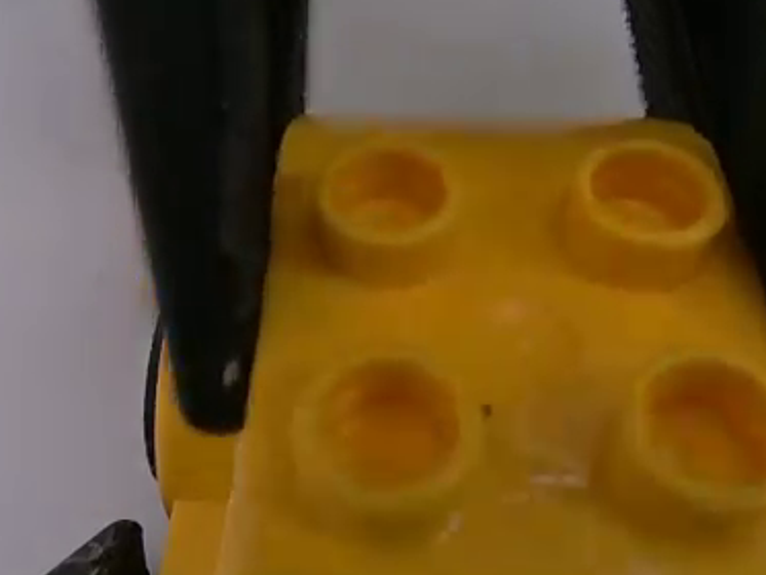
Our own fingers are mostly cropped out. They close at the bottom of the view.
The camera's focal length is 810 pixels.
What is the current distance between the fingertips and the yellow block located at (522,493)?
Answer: 0.056 m.
